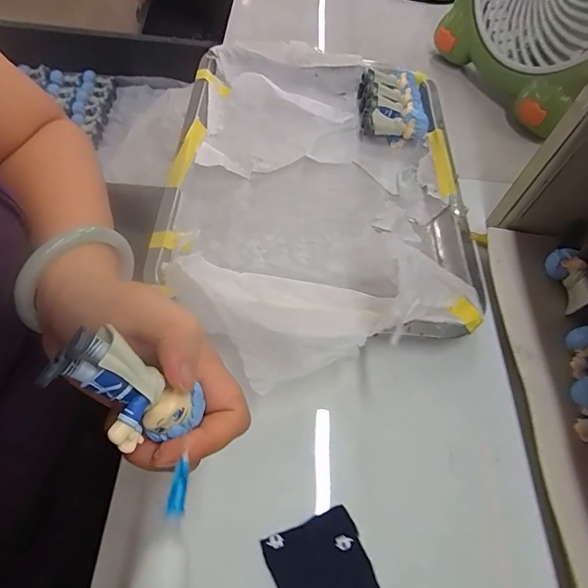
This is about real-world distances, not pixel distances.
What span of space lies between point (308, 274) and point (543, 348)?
189mm

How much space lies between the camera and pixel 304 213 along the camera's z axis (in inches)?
14.86

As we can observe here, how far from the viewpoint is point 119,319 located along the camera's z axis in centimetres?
16.6

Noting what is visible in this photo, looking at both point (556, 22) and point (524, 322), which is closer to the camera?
point (524, 322)

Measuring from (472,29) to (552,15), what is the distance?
0.272 feet

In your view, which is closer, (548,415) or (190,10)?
(548,415)

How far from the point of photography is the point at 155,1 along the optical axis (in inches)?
51.02

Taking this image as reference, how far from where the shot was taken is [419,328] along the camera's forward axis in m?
0.305

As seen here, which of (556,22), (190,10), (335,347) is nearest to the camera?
(335,347)

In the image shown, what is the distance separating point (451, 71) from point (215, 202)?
0.372 metres

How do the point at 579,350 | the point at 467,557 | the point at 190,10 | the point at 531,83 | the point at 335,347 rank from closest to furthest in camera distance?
1. the point at 335,347
2. the point at 579,350
3. the point at 467,557
4. the point at 531,83
5. the point at 190,10

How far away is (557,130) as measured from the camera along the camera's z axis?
30.1 cm

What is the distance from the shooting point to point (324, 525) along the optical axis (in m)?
0.256

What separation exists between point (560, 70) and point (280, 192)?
1.003ft

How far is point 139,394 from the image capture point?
0.528 feet

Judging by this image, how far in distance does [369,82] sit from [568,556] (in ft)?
1.445

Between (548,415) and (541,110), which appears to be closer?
(548,415)

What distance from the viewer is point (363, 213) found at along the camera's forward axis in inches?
15.01

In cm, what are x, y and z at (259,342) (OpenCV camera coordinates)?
(-2.2, 3.1, 26.7)

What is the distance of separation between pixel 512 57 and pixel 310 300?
37.6 centimetres

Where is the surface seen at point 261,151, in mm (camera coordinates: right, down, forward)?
(-31, -138, 406)

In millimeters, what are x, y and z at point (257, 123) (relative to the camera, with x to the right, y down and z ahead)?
(-37, -174, 426)

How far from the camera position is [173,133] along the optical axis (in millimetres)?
755
